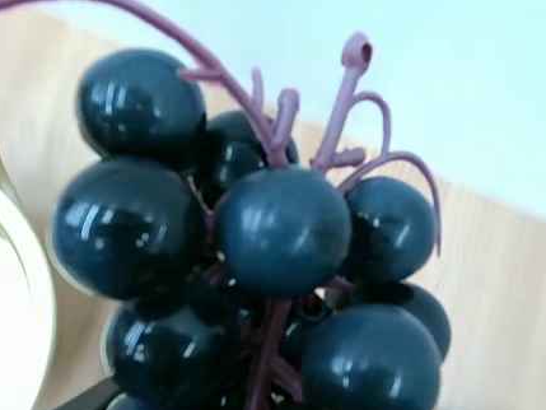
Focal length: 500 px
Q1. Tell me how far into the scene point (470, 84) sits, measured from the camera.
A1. 243mm

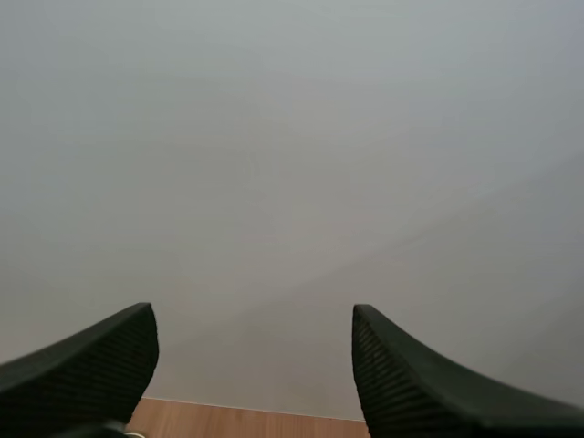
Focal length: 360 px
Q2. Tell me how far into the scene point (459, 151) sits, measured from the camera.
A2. 319mm

